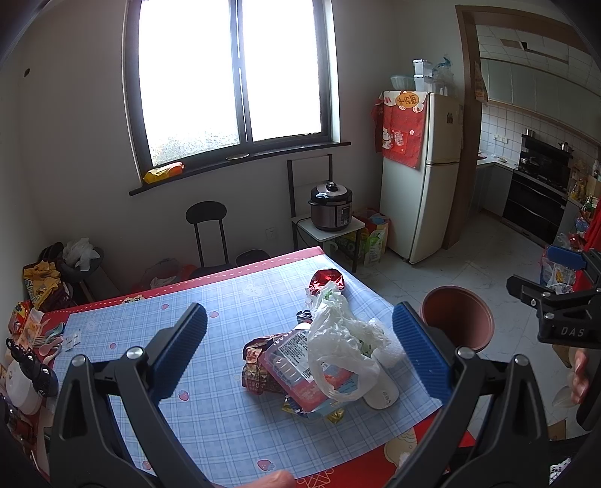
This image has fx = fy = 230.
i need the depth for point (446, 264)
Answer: 1.762m
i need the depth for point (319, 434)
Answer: 0.313m
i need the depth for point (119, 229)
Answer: 1.113m
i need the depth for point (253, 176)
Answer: 1.452m
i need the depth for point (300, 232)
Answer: 1.696m
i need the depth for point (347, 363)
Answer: 0.287m
